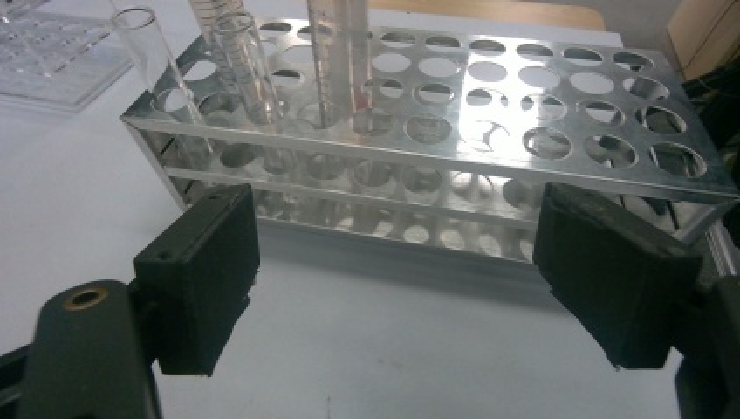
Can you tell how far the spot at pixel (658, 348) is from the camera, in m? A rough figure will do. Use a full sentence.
The distance between the lens and the spot at pixel (658, 348) is 0.07 meters.
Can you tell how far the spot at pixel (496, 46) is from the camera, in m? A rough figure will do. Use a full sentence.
The distance between the lens and the spot at pixel (496, 46) is 0.20 meters.
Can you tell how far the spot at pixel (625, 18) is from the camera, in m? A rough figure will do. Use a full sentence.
The distance between the lens and the spot at pixel (625, 18) is 1.84 meters.
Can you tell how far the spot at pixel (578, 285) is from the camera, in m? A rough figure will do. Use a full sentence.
The distance between the lens and the spot at pixel (578, 285) is 0.09 meters.
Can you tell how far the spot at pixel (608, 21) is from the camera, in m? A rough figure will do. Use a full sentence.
The distance between the lens and the spot at pixel (608, 21) is 1.82 meters.
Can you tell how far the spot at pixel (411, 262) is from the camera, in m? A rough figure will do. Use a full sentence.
The distance between the lens and the spot at pixel (411, 262) is 0.20 meters.
